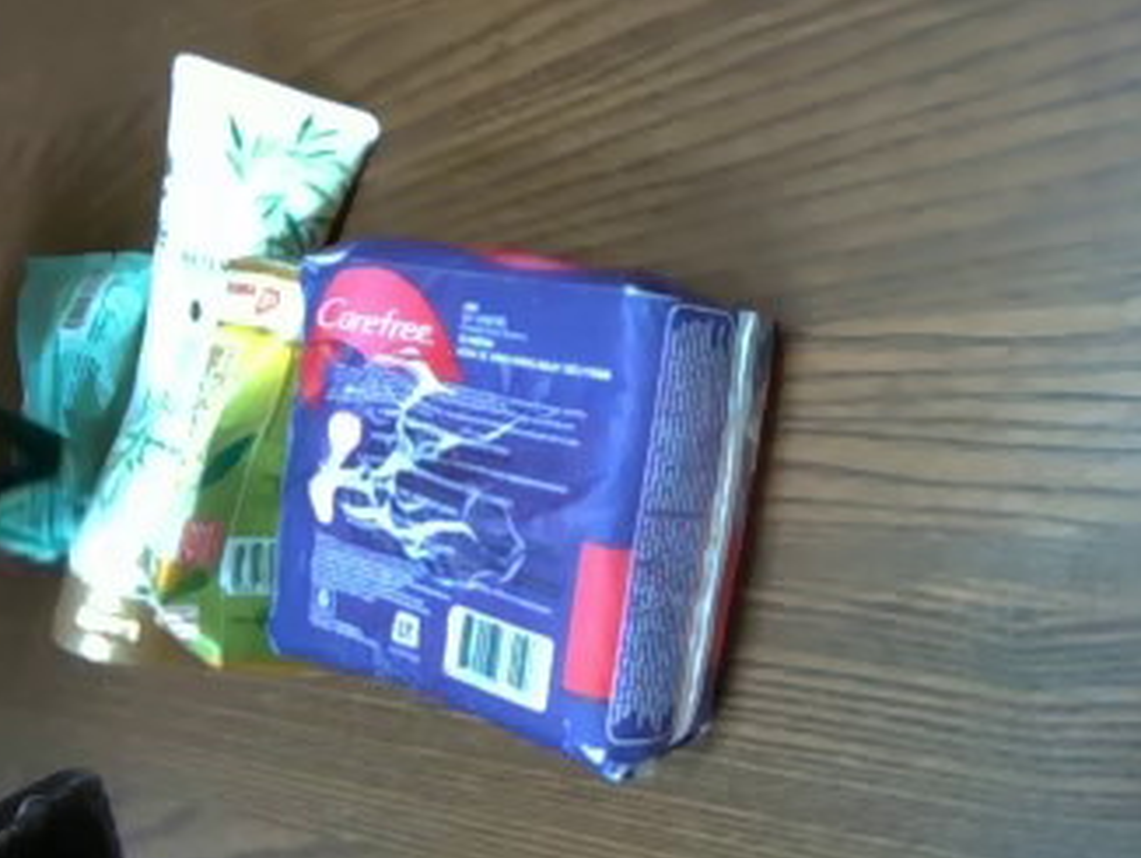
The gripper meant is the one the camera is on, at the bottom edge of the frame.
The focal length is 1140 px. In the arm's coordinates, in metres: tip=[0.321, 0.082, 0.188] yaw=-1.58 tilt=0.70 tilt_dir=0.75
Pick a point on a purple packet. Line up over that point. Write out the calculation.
Purple packet: at (516, 509)
Going straight down, the gripper lands at: (1088, 609)
Gap right in the image ~ -0.126 m
Gap up in the image ~ 0.022 m
Image right, in the arm's axes = (cos(yaw), sin(yaw)) = (cos(-1.58), sin(-1.58)) = (-0.009, -1.000)
Image up, in the arm's axes = (-sin(yaw), cos(yaw)) = (1.000, -0.009)
Move = gap right * image right + gap up * image up = -0.126 * (-0.009, -1.000) + 0.022 * (1.000, -0.009) = (0.023, 0.126) m
Goal = tip + move = (0.321, 0.082) + (0.023, 0.126) = (0.344, 0.208) m
Length of the move = sqrt(0.023**2 + 0.126**2) = 0.128 m
Lined up already (within 0.02 m)? 0.128 >= 0.02, so no
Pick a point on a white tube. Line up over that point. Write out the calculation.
White tube: at (218, 285)
Going straight down, the gripper lands at: (1088, 609)
Gap right in the image ~ -0.266 m
Gap up in the image ~ 0.093 m
Image right, in the arm's axes = (cos(yaw), sin(yaw)) = (cos(-1.58), sin(-1.58)) = (-0.009, -1.000)
Image up, in the arm's axes = (-sin(yaw), cos(yaw)) = (1.000, -0.009)
Move = gap right * image right + gap up * image up = -0.266 * (-0.009, -1.000) + 0.093 * (1.000, -0.009) = (0.095, 0.265) m
Goal = tip + move = (0.321, 0.082) + (0.095, 0.265) = (0.416, 0.347) m
Length of the move = sqrt(0.095**2 + 0.265**2) = 0.282 m
Lined up already (within 0.02 m)? 0.282 >= 0.02, so no
